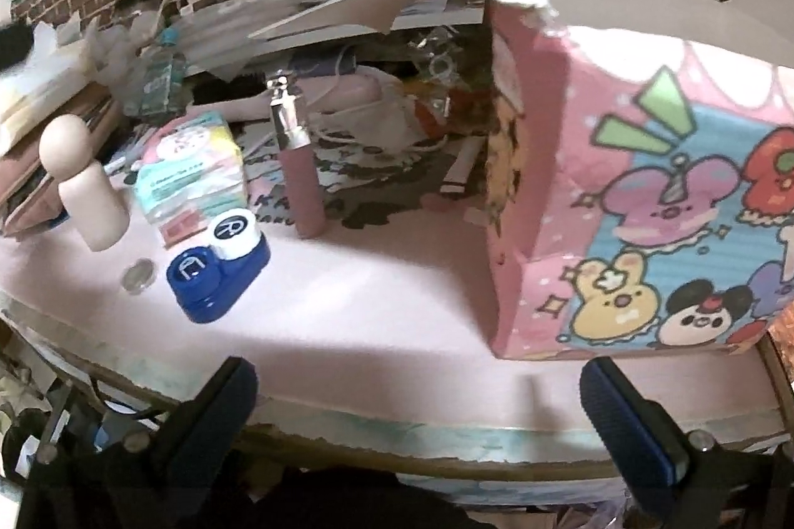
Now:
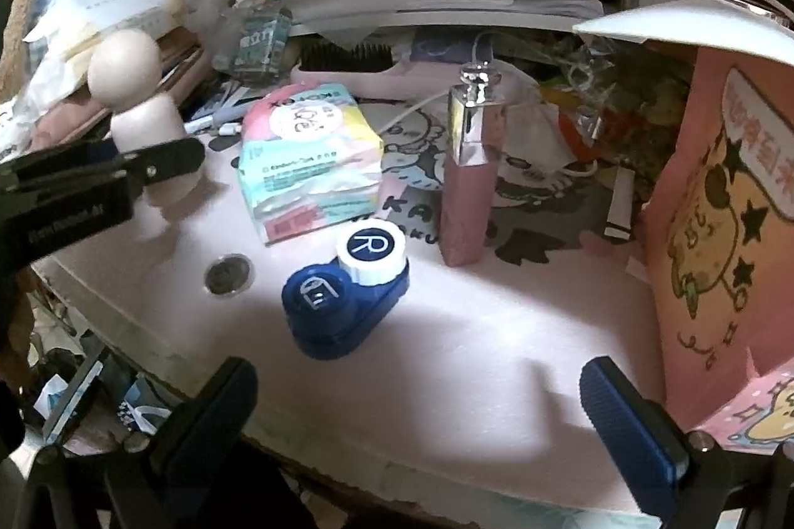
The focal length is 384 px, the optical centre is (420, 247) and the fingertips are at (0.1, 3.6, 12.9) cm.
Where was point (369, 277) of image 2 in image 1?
[231, 252]
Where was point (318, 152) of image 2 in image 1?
[190, 164]
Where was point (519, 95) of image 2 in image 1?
[378, 93]
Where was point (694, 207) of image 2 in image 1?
[490, 144]
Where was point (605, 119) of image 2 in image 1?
[452, 98]
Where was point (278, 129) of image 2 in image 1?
[163, 153]
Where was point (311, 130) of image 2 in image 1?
[186, 149]
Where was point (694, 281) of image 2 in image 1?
[495, 205]
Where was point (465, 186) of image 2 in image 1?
[291, 169]
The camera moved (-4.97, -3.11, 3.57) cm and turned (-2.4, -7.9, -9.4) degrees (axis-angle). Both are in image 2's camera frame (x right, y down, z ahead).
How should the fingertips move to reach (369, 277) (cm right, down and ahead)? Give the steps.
Same point in image 1: (231, 252)
Lens distortion: too large to triangulate
Depth by eye ~ 15.3 cm
Right of the camera = (x - centre x) * depth / focal length = (369 - 420) * 15.3 / 384 = -2.0 cm
Down from the camera = (y - centre y) * depth / focal length = (277 - 247) * 15.3 / 384 = 1.2 cm
From the fingertips = (right, down, depth) - fingertips = (-2.0, 1.2, 15.3) - (0.1, 3.6, 12.9) = (-2.1, -2.4, 2.4) cm
Between the fingers? no
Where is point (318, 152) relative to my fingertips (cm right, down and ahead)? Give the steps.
Same point in image 1: (190, 164)
Lens distortion: too large to triangulate
Depth by eye ~ 16.5 cm
Right of the camera ~ -4.6 cm
Down from the camera ~ -4.3 cm
From the fingertips = (right, down, depth) - fingertips = (-4.6, -4.3, 16.5) - (0.1, 3.6, 12.9) = (-4.7, -7.9, 3.6) cm
Between the fingers? no
